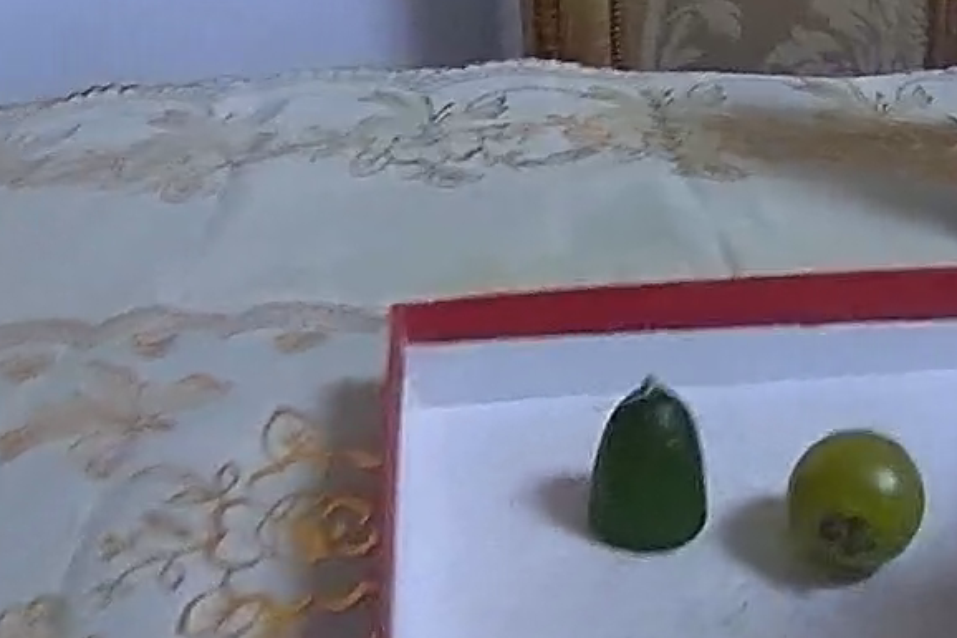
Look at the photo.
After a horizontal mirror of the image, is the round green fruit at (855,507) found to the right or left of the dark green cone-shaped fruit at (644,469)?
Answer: Left
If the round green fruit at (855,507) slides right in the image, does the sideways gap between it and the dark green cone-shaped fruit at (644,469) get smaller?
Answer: No
